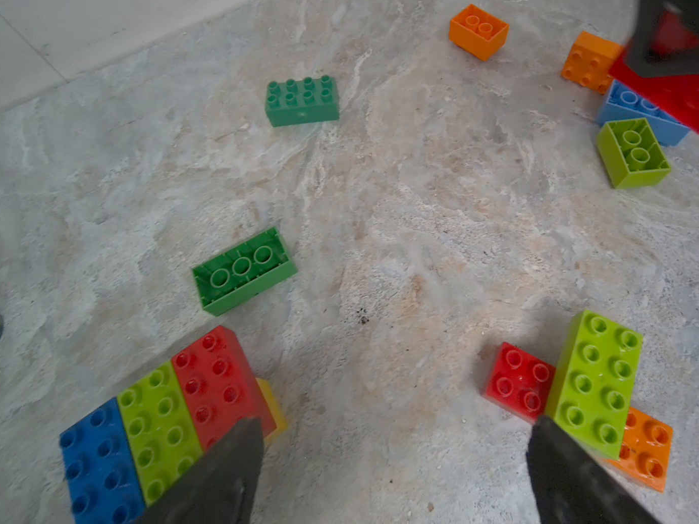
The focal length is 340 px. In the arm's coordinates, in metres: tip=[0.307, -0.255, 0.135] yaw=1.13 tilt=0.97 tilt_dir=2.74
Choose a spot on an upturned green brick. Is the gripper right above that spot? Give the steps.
Upturned green brick: pixel (243, 270)
Spot straight below the gripper: (406, 430)
Offset right in the image ≈ -0.115 m
Offset up in the image ≈ 0.093 m
Image right, in the arm's axes = (cos(yaw), sin(yaw)) = (cos(1.13), sin(1.13)) = (0.427, 0.904)
Image up, in the arm's axes = (-sin(yaw), cos(yaw)) = (-0.904, 0.427)
Move = offset right * image right + offset up * image up = -0.115 * (0.427, 0.904) + 0.093 * (-0.904, 0.427) = (-0.133, -0.064) m
New position = tip + move = (0.307, -0.255) + (-0.133, -0.064) = (0.174, -0.319) m
Distance to move = sqrt((-0.133)^2 + (-0.064)^2) = 0.148 m
Lined up (within 0.02 m)? 0.148 >= 0.02, so no
